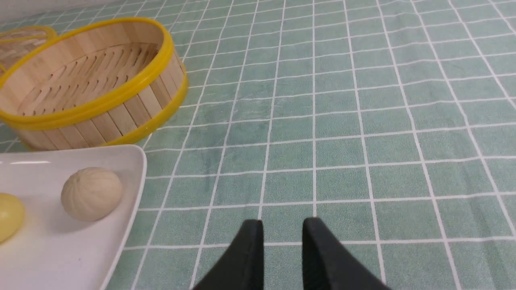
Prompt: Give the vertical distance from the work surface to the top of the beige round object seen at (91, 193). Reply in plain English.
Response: Measured up from the work surface, the highest point of the beige round object seen at (91, 193) is at 47 mm.

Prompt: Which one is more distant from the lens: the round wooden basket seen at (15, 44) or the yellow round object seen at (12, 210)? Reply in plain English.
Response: In this photo, of the round wooden basket seen at (15, 44) and the yellow round object seen at (12, 210), the more distant one is the round wooden basket.

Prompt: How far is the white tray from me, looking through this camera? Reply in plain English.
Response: Along the camera's viewing axis, the white tray is 332 mm out.

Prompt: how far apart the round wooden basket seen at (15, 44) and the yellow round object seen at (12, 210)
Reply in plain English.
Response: The distance of the round wooden basket seen at (15, 44) from the yellow round object seen at (12, 210) is about 424 mm.

